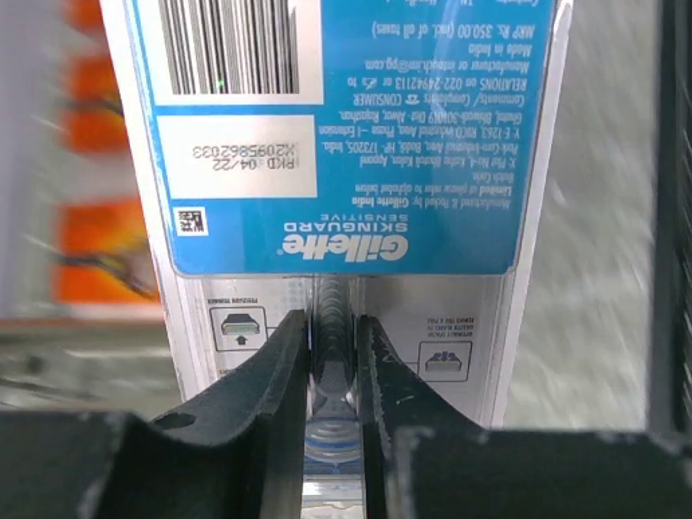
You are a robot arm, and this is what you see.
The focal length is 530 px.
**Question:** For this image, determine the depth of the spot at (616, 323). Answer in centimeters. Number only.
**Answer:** 41.3

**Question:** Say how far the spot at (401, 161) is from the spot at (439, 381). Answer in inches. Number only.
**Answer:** 3.0

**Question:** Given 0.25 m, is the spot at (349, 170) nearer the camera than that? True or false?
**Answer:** true

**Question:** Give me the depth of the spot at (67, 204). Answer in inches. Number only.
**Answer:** 21.4

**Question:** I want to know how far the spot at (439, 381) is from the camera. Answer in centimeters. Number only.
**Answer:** 17.0

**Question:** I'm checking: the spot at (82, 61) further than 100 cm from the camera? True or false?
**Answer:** false

